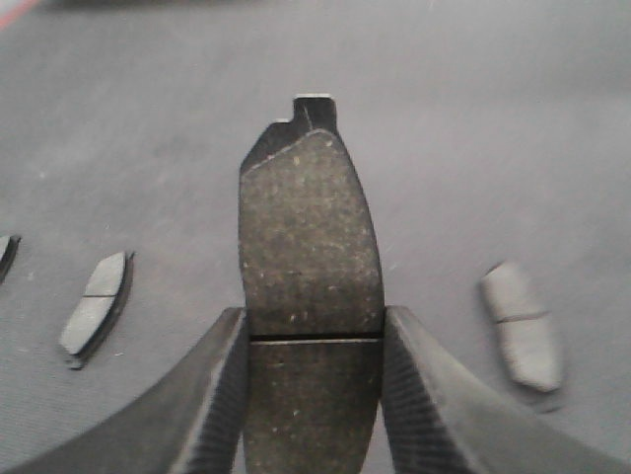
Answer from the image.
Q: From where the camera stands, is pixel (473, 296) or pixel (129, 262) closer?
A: pixel (473, 296)
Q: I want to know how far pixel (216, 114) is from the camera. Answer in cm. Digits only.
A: 60.5
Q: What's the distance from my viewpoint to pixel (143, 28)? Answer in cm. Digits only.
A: 81.3
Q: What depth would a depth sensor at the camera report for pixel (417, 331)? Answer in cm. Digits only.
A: 10.8
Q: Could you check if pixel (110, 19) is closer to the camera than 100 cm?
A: yes
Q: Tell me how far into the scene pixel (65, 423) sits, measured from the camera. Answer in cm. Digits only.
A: 36.9
